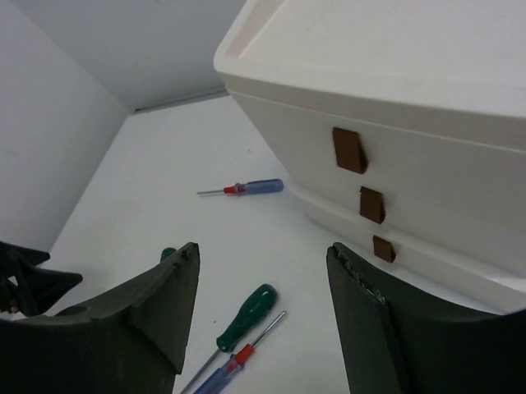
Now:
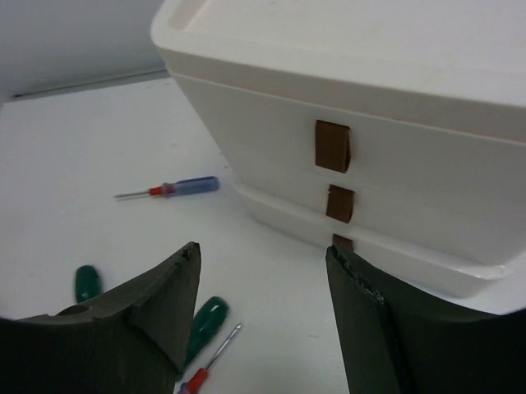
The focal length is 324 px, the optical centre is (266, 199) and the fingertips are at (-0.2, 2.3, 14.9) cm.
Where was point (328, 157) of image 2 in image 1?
[346, 159]
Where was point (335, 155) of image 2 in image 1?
[351, 157]
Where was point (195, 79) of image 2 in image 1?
[246, 95]
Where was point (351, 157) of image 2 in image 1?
[367, 160]
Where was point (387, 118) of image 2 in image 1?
[386, 125]
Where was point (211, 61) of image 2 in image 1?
[254, 81]
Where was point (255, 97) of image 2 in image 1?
[287, 109]
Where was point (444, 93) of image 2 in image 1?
[423, 104]
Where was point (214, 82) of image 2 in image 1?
[260, 98]
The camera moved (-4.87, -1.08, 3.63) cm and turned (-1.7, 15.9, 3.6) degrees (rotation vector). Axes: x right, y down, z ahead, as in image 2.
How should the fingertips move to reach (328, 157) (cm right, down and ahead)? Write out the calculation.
Same point in image 1: (346, 159)
Lens distortion: small
Without the rotation = (346, 159) rotated by (1.7, -15.9, -3.6) degrees = (252, 148)
Parallax in x = 252 - 328 = -76 px
Pixels from centre = 252 - 266 = -14 px
Depth = (focal length * move right - pixels from centre * move ahead) / parallax = (324 * (-4.87) - (-14) * 3.63) / (-76) = (-1577.88 - (-50.82)) / (-76) = -1527.06 / (-76) = 20.1 cm
Right of the camera = (x - centre x) * depth / focal length = (328 - 266) * 20.1 / 324 = 3.8 cm
Down from the camera = (y - centre y) * depth / focal length = (157 - 199) * 20.1 / 324 = -2.6 cm
From the fingertips = (right, down, depth) - fingertips = (3.8, -2.6, 20.1) - (-0.2, 2.3, 14.9) = (4.0, -4.9, 5.2) cm
Between the fingers? no
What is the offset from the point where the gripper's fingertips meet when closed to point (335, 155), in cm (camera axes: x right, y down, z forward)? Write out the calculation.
Same point in image 1: (351, 157)
Lens distortion: small
Without the rotation = (351, 157) rotated by (1.7, -15.9, -3.6) degrees = (256, 146)
Parallax in x = 256 - 335 = -79 px
Pixels from centre = 256 - 266 = -10 px
Depth = (focal length * move right - pixels from centre * move ahead) / parallax = (324 * (-4.87) - (-10) * 3.63) / (-79) = (-1577.88 - (-36.3)) / (-79) = -1541.58 / (-79) = 19.5 cm
Right of the camera = (x - centre x) * depth / focal length = (335 - 266) * 19.5 / 324 = 4.2 cm
Down from the camera = (y - centre y) * depth / focal length = (155 - 199) * 19.5 / 324 = -2.6 cm
From the fingertips = (right, down, depth) - fingertips = (4.2, -2.6, 19.5) - (-0.2, 2.3, 14.9) = (4.4, -4.9, 4.6) cm
Between the fingers? no
